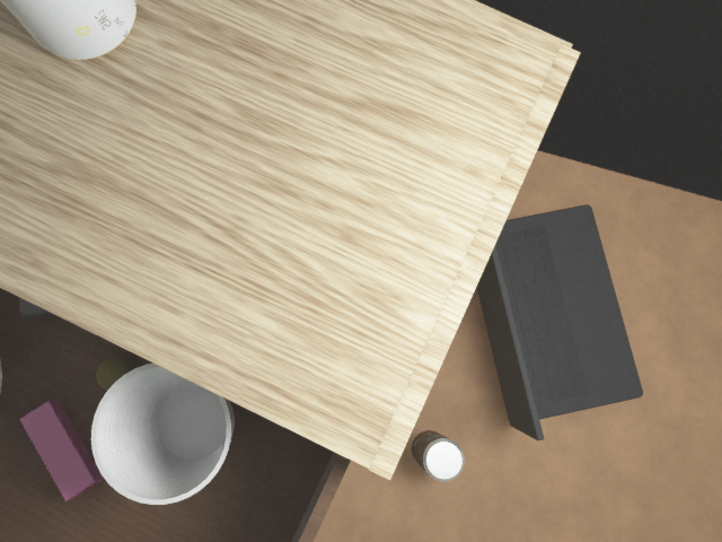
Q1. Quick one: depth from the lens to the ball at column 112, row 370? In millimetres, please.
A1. Around 450 mm.

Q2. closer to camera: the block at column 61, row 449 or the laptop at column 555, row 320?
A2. That would be the block.

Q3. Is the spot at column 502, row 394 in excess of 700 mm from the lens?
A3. yes

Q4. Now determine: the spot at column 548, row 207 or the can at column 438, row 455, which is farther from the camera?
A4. Farther: the spot at column 548, row 207

